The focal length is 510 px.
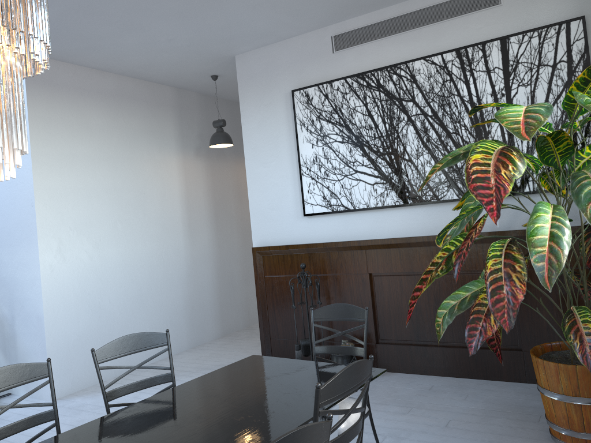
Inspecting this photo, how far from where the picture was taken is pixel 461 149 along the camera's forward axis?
2875mm

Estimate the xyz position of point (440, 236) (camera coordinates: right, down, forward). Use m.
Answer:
(0.85, 0.21, 3.00)

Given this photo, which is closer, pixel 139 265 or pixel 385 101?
pixel 385 101

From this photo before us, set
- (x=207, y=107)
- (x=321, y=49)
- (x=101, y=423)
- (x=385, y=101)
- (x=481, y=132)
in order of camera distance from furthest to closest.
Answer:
(x=207, y=107) → (x=321, y=49) → (x=385, y=101) → (x=481, y=132) → (x=101, y=423)

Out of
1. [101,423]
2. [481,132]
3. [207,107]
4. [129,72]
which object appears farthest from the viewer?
[207,107]

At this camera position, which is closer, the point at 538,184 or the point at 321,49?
the point at 538,184

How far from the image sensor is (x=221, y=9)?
4.35 metres

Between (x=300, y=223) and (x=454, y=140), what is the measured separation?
1.72 m

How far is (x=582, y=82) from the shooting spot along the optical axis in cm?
276

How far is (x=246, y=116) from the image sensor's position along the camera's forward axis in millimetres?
5505

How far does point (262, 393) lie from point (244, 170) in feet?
18.1

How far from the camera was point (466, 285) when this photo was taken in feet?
10.7

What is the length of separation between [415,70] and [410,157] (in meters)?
0.76

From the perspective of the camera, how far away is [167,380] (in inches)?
107

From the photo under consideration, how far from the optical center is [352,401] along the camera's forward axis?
9.11 feet

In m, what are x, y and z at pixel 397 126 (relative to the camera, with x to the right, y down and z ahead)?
(0.92, -0.67, 4.57)

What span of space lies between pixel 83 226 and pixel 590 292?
459 centimetres

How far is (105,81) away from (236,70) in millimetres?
1473

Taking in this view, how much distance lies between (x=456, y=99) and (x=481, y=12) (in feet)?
2.38

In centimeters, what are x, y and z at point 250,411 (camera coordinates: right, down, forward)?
(-19, 88, 213)

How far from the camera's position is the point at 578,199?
231 cm

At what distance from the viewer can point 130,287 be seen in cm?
567
